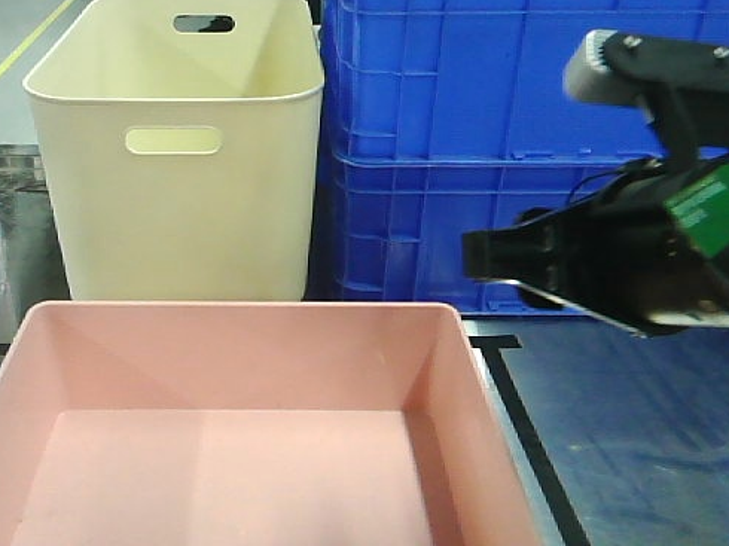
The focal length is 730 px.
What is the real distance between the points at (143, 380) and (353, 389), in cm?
16.7
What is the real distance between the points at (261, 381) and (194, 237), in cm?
13.9
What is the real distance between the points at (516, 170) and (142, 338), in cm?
34.6
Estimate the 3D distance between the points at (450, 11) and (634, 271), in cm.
32.8
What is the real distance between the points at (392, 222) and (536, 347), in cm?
17.5
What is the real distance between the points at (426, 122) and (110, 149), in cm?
26.3
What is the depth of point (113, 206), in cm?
62.0
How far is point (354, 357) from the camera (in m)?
0.569
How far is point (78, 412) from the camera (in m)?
0.588
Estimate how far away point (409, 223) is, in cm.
66.1
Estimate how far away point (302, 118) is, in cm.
59.4
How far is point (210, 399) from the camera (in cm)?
58.8
